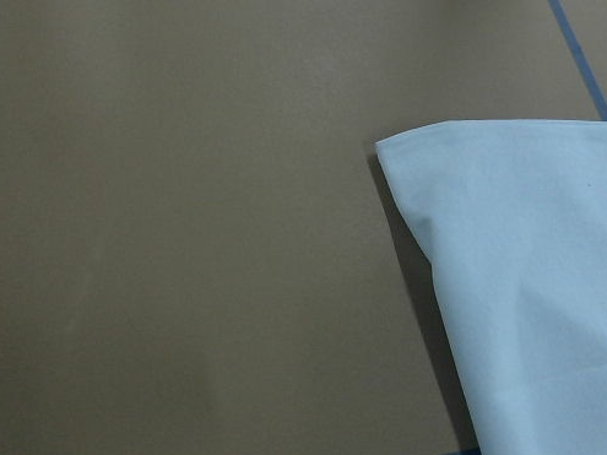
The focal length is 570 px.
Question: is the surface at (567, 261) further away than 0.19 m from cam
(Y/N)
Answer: Y

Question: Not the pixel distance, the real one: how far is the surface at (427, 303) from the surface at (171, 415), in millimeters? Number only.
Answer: 132

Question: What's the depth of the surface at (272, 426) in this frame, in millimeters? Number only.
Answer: 243

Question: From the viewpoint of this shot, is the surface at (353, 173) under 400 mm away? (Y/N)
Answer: Y

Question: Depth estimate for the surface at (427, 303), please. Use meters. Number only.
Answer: 0.29

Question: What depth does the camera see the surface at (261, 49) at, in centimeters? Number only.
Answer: 32

